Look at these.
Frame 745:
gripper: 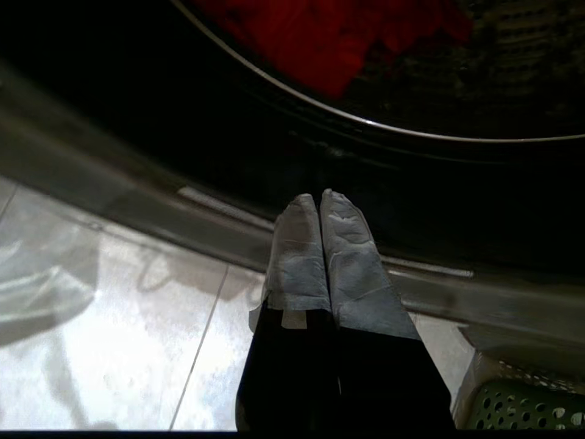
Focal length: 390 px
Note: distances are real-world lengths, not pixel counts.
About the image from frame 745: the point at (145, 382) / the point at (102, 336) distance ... 9.9 centimeters
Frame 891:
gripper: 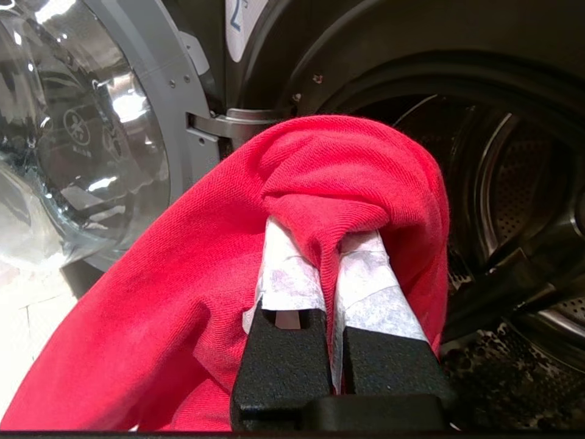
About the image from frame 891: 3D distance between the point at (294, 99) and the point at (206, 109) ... 9.8 centimeters
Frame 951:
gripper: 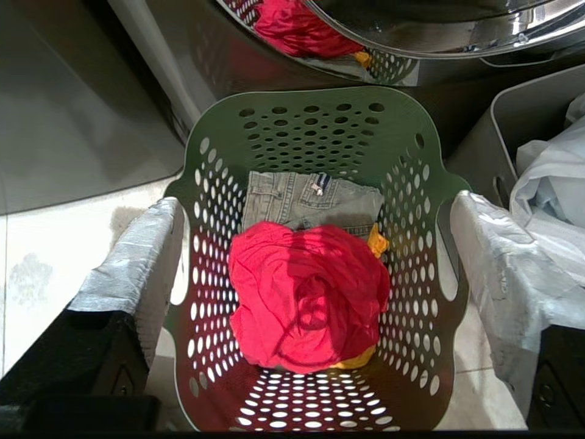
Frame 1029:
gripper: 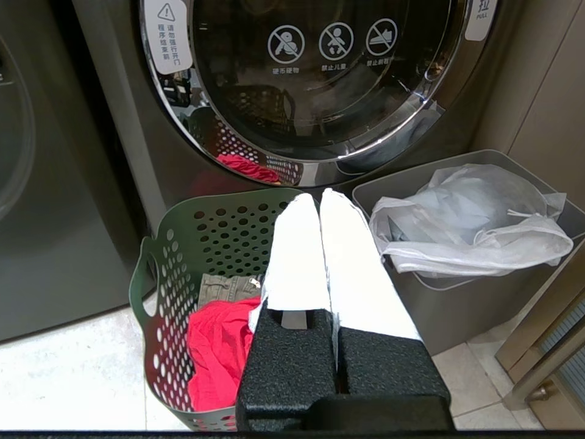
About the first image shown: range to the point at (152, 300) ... 63.4 centimeters
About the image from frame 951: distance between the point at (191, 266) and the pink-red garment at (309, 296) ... 17.8 centimeters
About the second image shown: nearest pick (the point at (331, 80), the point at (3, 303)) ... the point at (331, 80)
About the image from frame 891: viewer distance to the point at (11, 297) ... 101.1 centimeters
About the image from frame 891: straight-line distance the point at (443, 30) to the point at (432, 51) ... 1.8 centimeters
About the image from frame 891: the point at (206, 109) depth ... 44.1 centimeters
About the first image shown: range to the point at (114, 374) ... 60.6 centimeters
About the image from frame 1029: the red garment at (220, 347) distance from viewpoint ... 67.2 centimeters
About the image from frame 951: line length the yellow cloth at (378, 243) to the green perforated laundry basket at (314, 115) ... 22.7 centimeters
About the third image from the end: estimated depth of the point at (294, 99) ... 44.9 centimeters
